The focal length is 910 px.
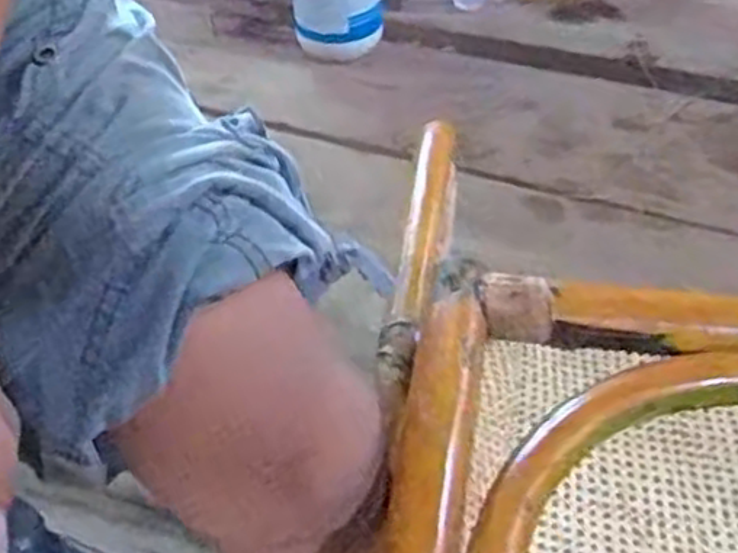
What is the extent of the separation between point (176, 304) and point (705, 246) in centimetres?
104.0

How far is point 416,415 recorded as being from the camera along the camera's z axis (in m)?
0.415

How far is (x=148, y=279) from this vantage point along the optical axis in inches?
14.94

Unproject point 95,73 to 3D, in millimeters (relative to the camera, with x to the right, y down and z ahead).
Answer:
(-119, -89, 388)

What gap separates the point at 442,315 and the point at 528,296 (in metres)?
0.044

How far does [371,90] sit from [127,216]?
52.51 inches

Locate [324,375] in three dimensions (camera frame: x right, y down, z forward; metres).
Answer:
(-0.020, 0.043, 0.419)

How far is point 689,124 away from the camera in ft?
4.905

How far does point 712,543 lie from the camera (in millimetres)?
893

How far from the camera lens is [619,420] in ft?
1.379

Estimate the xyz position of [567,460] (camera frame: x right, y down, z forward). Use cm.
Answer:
(8.8, 8.0, 41.6)

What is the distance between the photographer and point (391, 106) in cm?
165.3

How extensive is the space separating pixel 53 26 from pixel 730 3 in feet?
5.546

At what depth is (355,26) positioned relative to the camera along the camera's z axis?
1531 mm

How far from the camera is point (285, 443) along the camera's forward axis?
0.409 m

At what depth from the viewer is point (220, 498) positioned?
1.431ft

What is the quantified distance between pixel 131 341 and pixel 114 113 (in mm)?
97

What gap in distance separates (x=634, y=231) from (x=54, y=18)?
106.4 cm
